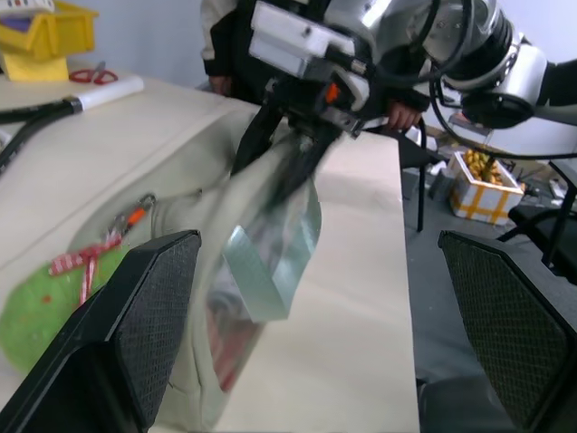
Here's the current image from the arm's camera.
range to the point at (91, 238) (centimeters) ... 17
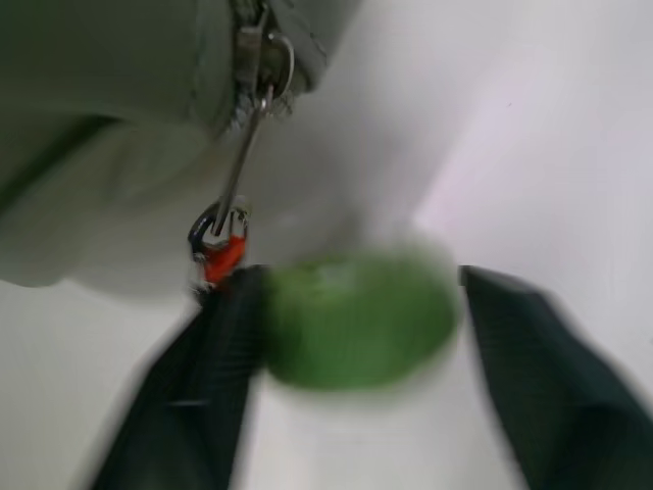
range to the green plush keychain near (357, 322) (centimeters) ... 9
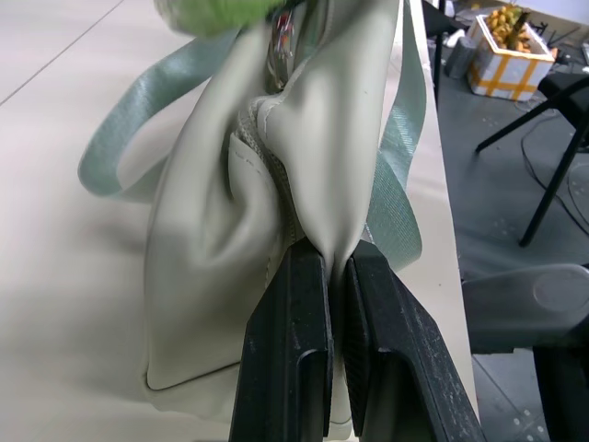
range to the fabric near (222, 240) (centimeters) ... 9
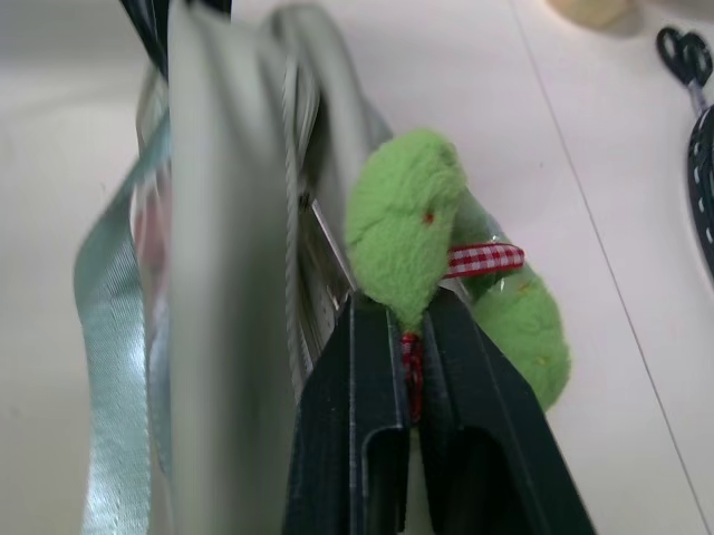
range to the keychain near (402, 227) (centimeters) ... 8
